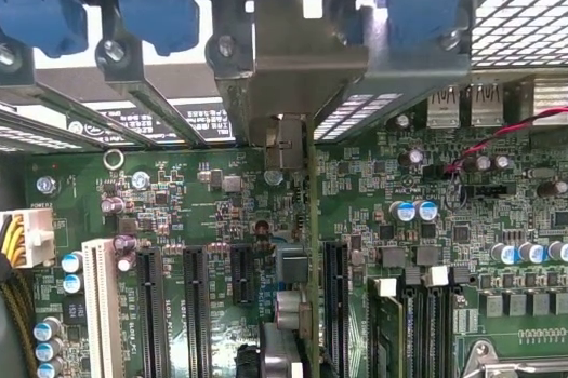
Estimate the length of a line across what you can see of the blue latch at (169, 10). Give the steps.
Physical size ≈ 1.2 cm
Opposite edges: (120, 10), (198, 10)
Apparent size = 198 − 120 = 78 px
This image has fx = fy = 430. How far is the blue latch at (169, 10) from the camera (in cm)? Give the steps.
Distance from the camera = focal length × physical size / apparent size = 430 × 1.2 / 78 = 6.6 cm
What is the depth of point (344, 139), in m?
0.182
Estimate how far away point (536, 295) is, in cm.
18.9
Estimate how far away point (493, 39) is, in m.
0.121
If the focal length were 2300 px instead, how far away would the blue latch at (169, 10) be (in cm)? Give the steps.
Distance from the camera = focal length × physical size / apparent size = 2300 × 1.2 / 78 = 35.4 cm
